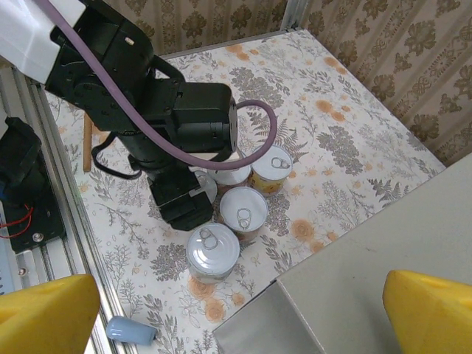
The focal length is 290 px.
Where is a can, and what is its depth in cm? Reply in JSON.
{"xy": [212, 251], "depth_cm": 40.3}
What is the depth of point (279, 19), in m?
0.88
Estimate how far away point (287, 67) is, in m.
0.74
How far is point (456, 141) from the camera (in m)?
0.62
